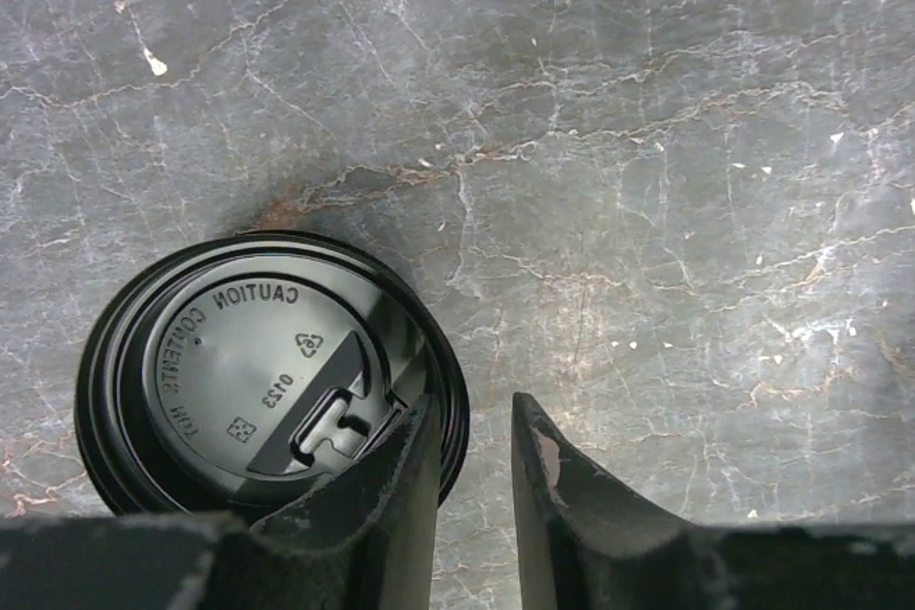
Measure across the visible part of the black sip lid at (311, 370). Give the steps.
Actual size ≈ 9.6 cm
Edges: (77, 395), (455, 355)
Size in the image = √((455 - 77)² + (395 - 355)²) = 380 px
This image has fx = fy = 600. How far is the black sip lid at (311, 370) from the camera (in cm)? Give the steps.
Depth = focal length · actual size / size in the image = 600 · 9.6 / 380 = 15.2 cm
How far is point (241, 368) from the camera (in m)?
0.16
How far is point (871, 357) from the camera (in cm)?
24.3
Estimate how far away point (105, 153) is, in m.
0.19
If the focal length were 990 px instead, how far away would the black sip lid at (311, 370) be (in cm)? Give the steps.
Depth = focal length · actual size / size in the image = 990 · 9.6 / 380 = 25.0 cm
